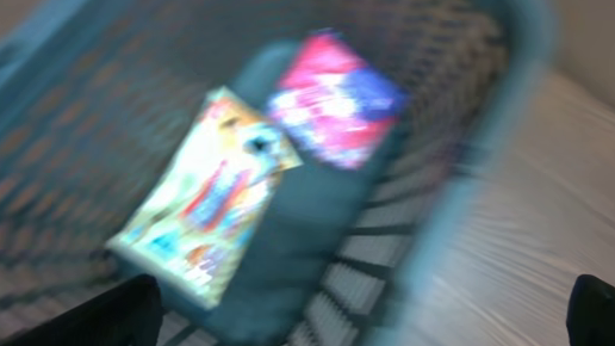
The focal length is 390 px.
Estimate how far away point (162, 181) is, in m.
0.450
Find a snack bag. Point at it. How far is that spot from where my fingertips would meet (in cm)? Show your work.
Where the fingertips would meet: pixel (354, 296), depth: about 9.5 cm
Snack bag: pixel (185, 235), depth: about 42.7 cm
Ahead = object depth - fingertip depth = 42.7 - 9.5 = 33.2 cm
Right of the fingertips: about -19.0 cm
Down from the fingertips: about 5.0 cm
Straight-line distance = sqrt(ahead^2 + right^2 + down^2) = sqrt(33.2^2 + (-19.0)^2 + 5.0^2) = 38.6 cm
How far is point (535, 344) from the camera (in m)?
0.511
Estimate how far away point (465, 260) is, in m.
0.525
